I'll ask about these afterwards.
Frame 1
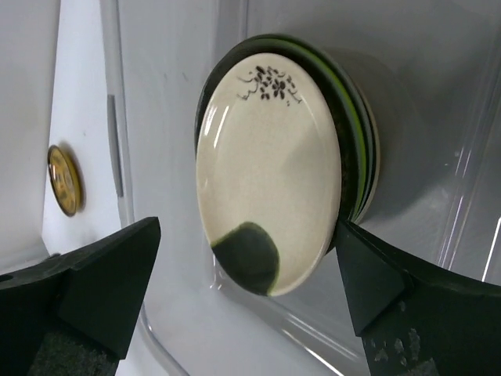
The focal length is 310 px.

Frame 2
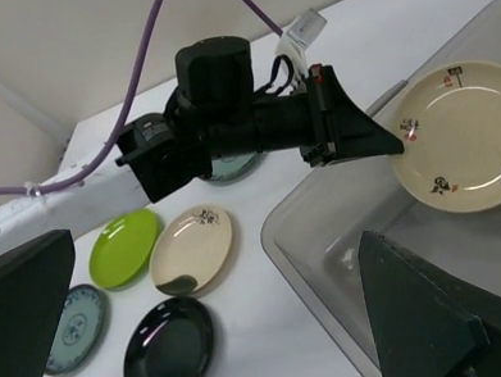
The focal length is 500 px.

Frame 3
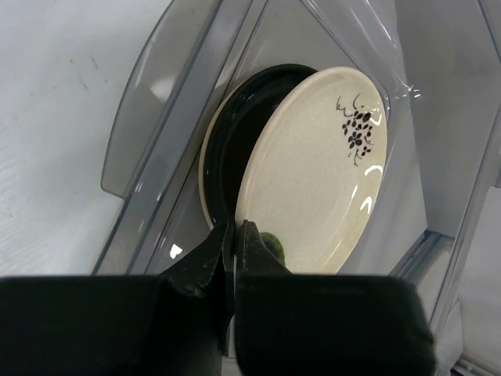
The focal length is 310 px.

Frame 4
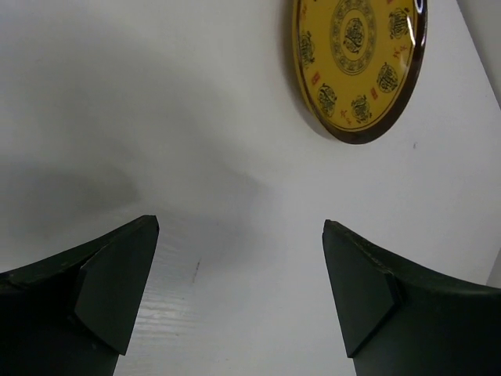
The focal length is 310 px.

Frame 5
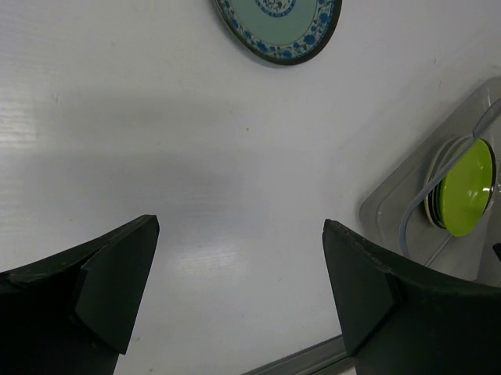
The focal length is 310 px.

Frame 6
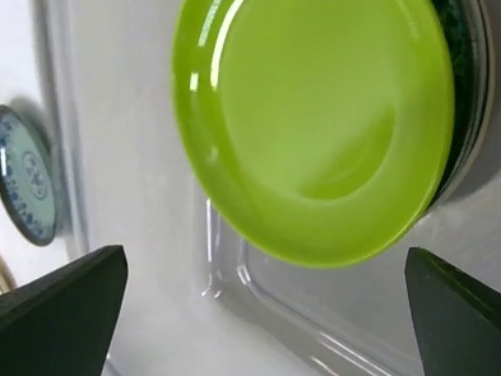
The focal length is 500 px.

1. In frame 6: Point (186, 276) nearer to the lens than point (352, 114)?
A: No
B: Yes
A
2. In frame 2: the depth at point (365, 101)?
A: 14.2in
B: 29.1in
B
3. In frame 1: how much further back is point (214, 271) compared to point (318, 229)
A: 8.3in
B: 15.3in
A
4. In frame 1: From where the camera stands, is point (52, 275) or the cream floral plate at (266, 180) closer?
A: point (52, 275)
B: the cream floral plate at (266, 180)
A
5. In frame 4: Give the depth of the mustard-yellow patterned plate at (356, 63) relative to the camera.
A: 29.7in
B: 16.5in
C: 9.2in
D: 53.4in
C
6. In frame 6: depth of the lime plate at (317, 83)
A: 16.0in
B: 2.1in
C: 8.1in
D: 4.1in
C
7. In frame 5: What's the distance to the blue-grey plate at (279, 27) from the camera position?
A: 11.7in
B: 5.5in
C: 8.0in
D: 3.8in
A
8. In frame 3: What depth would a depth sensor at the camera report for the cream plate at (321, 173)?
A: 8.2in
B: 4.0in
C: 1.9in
A
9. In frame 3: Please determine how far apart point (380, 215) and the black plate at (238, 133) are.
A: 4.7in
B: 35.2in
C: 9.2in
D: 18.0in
C
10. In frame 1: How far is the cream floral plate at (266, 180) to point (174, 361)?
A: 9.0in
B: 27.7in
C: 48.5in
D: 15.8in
A
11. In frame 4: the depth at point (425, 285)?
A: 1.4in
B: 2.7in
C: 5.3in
B
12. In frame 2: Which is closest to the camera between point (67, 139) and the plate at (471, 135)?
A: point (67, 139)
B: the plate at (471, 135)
B
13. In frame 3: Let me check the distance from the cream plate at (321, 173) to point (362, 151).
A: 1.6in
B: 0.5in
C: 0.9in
A
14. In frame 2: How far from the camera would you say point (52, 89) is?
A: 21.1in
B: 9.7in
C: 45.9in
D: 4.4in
C
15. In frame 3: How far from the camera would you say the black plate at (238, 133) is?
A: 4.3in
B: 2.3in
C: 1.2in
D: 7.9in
D
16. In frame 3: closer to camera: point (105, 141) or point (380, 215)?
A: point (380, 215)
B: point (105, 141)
B
